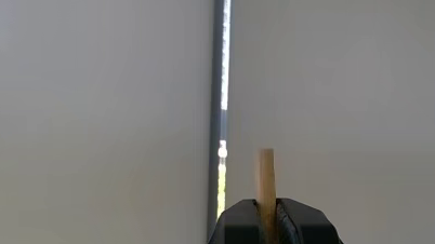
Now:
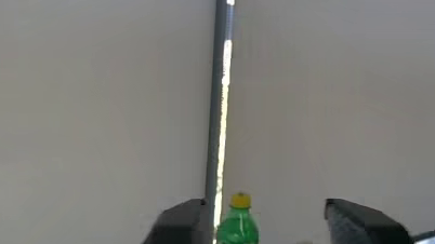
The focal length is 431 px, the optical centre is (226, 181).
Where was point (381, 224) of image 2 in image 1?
on the gripper
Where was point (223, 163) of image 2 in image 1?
out of view
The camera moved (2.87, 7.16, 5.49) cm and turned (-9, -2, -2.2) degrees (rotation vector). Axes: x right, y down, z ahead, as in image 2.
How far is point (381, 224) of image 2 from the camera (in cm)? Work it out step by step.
Match in image 1: it moves with the camera, so can't triangulate
Depth ≈ 8.0 cm
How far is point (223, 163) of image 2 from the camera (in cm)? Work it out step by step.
Match in image 1: out of view, so can't triangulate
Depth ≈ 100.6 cm
